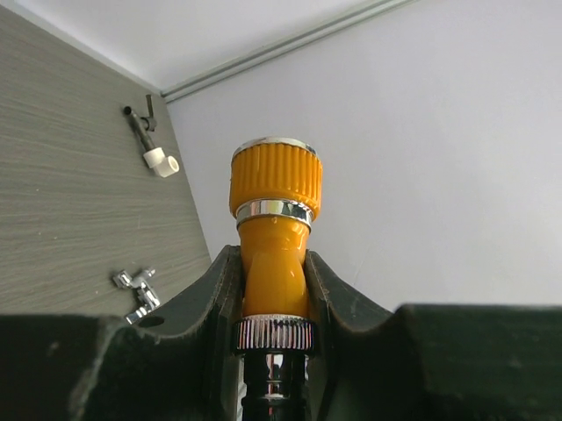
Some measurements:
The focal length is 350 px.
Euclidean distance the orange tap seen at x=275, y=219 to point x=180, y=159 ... 0.775 m
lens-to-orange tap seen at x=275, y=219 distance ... 0.123 m
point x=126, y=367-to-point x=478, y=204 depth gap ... 0.706 m
